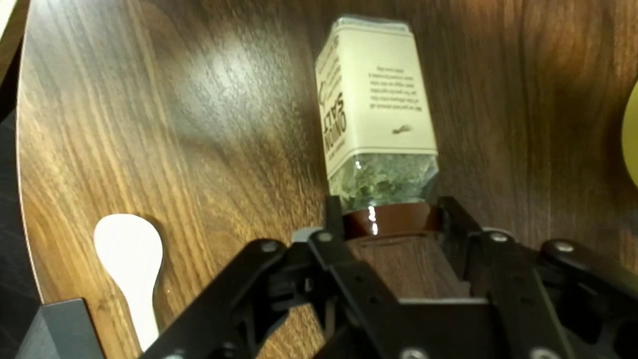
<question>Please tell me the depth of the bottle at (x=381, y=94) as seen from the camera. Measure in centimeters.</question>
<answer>15.8</answer>
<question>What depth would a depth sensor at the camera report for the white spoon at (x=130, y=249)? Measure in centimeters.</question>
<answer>22.0</answer>
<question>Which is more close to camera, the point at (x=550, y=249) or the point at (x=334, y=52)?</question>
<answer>point at (x=550, y=249)</answer>
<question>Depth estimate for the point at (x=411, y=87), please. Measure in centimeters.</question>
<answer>16.4</answer>
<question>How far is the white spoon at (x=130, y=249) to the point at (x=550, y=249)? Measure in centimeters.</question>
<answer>21.5</answer>
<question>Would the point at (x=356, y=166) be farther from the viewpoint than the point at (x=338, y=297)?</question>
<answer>Yes.</answer>
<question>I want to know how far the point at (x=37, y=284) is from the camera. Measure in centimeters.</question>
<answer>22.9</answer>
